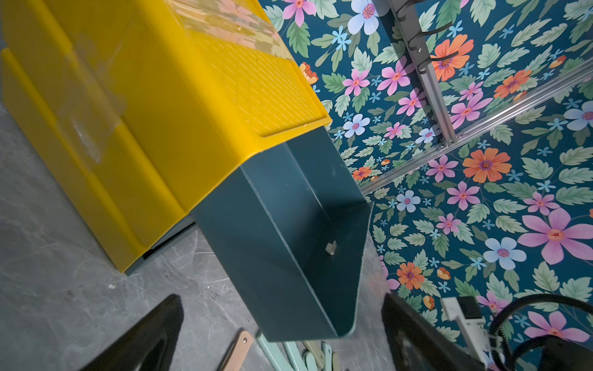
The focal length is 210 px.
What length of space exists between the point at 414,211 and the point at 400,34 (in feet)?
2.001

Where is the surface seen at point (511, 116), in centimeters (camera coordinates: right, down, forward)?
(76.2, -22.3, 69.7)

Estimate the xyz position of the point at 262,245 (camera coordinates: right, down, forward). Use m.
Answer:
(-0.014, 0.032, 0.121)

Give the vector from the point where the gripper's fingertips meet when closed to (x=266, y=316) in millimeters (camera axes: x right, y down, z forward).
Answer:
(-14, 30, 42)

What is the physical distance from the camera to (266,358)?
298 millimetres

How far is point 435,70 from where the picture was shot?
56.1cm

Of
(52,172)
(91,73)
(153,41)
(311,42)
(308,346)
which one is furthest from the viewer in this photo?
(311,42)

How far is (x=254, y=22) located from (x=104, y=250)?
272mm

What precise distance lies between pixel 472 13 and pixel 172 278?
0.759m

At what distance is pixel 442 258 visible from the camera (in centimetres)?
73.1

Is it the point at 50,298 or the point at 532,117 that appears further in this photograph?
the point at 532,117

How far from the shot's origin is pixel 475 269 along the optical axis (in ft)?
2.178

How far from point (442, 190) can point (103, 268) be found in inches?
38.40

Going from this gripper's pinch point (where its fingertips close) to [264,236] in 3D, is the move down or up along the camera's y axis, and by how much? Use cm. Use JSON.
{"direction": "up", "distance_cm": 2.4}

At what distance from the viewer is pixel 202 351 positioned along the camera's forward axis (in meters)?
0.244

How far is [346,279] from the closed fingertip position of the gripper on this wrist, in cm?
7.5

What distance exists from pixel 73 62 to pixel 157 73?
0.257 feet

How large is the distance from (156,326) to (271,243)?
2.38 inches

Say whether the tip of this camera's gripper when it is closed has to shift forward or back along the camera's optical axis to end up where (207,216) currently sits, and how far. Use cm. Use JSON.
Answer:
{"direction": "forward", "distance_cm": 4.1}

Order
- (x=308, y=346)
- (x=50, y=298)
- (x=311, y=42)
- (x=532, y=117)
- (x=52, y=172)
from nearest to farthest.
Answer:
1. (x=50, y=298)
2. (x=52, y=172)
3. (x=308, y=346)
4. (x=311, y=42)
5. (x=532, y=117)

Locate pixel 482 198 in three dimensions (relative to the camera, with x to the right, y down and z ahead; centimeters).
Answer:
(66.5, 3.7, 69.9)

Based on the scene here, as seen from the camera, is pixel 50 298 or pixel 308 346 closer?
pixel 50 298

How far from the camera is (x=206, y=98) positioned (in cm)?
11.0

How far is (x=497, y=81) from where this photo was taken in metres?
0.615

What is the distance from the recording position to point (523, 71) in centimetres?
60.0

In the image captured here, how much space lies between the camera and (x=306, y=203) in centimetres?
27.2
